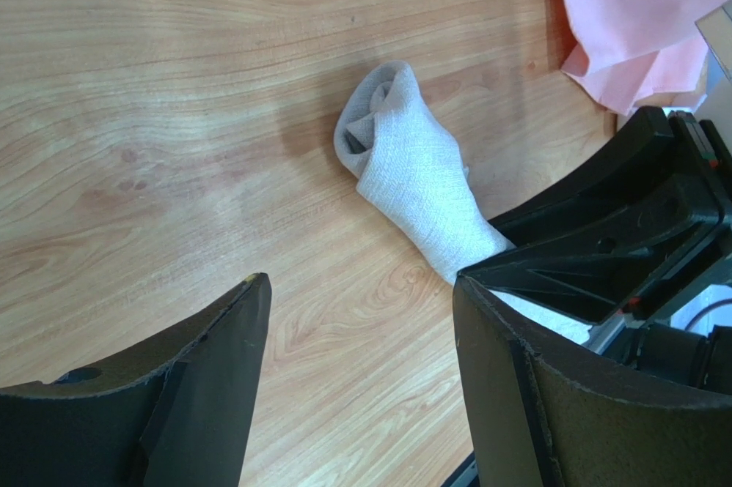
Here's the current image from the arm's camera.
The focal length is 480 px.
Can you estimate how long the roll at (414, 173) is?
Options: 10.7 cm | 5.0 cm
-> 10.7 cm
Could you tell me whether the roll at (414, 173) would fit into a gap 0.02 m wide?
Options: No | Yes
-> No
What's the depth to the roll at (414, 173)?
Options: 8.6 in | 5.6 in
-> 8.6 in
